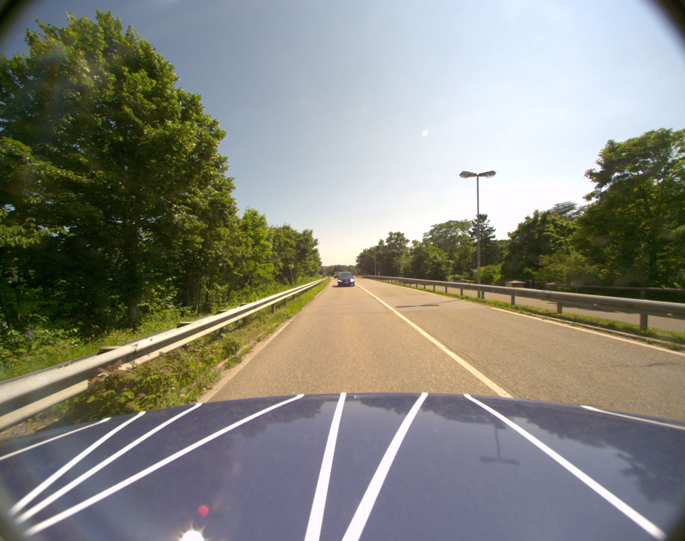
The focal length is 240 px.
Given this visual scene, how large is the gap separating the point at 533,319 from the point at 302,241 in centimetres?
2713

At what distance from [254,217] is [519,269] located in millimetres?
21030

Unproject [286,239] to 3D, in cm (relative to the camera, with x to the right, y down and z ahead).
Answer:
(-691, -403, 2902)

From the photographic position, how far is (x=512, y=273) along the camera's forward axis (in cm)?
2063

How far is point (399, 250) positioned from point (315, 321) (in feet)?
172

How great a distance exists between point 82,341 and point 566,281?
21020mm

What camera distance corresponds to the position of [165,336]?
196 inches

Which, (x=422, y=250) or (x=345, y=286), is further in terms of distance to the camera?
(x=422, y=250)

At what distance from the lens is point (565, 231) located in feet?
65.4

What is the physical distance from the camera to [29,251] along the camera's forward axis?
446 centimetres

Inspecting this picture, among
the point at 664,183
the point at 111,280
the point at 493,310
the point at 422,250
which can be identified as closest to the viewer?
the point at 111,280

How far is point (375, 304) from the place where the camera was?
12763mm

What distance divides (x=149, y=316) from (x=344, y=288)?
17415 millimetres

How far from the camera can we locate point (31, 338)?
551cm

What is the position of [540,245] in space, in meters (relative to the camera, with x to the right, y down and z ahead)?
(16.16, -2.27, 19.77)

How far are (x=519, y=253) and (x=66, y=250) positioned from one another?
27.1 metres

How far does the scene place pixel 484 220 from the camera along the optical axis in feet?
256

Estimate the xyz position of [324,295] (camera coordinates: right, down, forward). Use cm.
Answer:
(-139, 161, 1693)

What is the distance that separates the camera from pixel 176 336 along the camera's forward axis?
16.3 feet

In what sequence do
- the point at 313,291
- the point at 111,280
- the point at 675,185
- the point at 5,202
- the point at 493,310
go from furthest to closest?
1. the point at 313,291
2. the point at 675,185
3. the point at 493,310
4. the point at 111,280
5. the point at 5,202

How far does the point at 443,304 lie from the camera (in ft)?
40.4

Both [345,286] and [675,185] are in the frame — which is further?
[345,286]

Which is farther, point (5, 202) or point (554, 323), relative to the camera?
point (554, 323)
